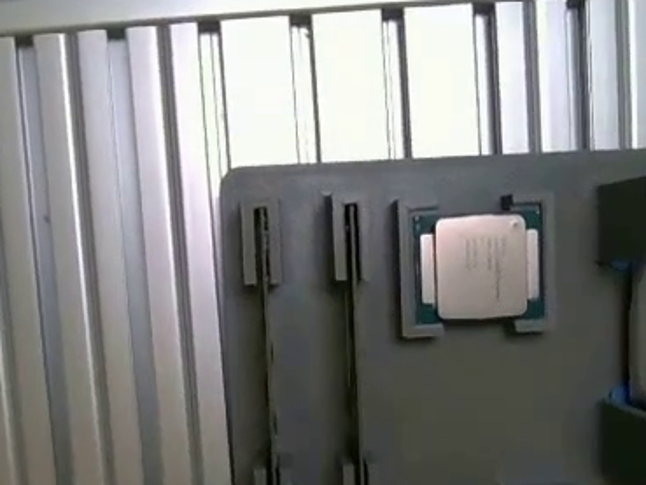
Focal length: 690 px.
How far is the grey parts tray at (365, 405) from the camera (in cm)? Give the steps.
Physical span ~ 17.3 cm
Opposite edges: (226, 380), (624, 362)
Apparent span = sqrt((624 - 226)**2 + (380 - 362)**2) = 398 px
Depth = focal length * physical span / apparent span = 690 * 17.3 / 398 = 30.0 cm
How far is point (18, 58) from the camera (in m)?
0.298
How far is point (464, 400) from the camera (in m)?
0.298
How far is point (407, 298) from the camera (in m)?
0.285
